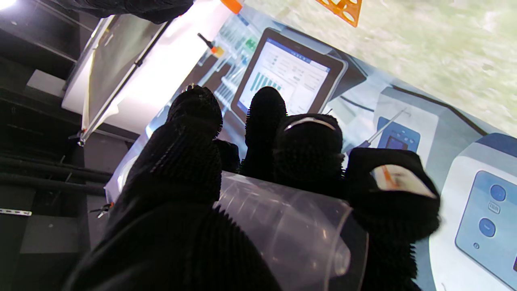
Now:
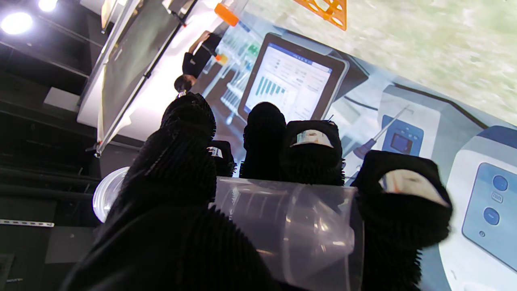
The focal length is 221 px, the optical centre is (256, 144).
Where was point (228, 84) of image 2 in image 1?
[223, 78]
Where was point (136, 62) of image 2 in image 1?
[127, 49]
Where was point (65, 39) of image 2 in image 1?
[53, 19]
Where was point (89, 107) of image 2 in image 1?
[75, 93]
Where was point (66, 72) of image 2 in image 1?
[52, 54]
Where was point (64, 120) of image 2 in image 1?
[47, 105]
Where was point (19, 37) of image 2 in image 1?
[3, 15]
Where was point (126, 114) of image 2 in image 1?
[113, 103]
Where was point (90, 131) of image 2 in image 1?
[74, 118]
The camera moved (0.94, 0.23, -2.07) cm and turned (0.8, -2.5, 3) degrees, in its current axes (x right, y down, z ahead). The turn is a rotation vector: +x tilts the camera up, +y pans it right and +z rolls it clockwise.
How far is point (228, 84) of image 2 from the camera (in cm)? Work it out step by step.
Same point in image 1: (223, 78)
Lens distortion: small
Without the rotation = (223, 78) rotated by (-0.8, 2.5, -3) degrees = (230, 83)
Disparity in x = 230 - 228 = 2 px, too small to triangulate
Depth by eye: about 100.3 cm
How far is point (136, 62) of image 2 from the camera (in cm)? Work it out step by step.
Same point in image 1: (127, 49)
Lens distortion: small
Without the rotation = (127, 49) rotated by (-0.8, 2.5, -3) degrees = (136, 61)
Disparity in y = 61 - 62 = -1 px, too small to triangulate
Depth by eye: about 170.5 cm
